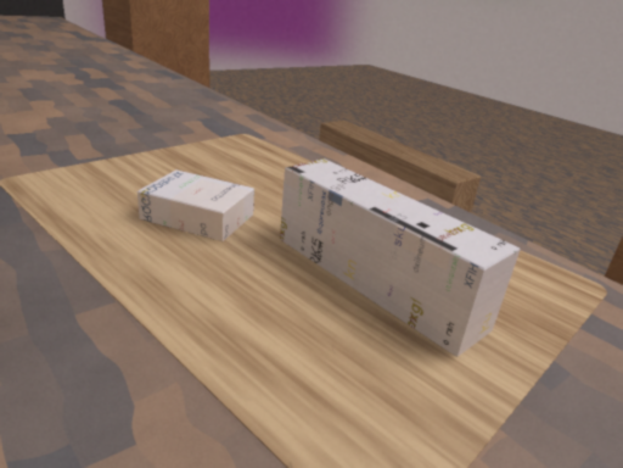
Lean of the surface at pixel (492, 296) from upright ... 0°
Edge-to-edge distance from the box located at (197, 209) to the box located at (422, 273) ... 3.3 centimeters
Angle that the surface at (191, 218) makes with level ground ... 90°
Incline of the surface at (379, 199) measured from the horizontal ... 0°
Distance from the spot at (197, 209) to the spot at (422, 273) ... 15.7 centimeters
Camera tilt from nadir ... 62°
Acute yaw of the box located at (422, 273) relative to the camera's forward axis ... 45°
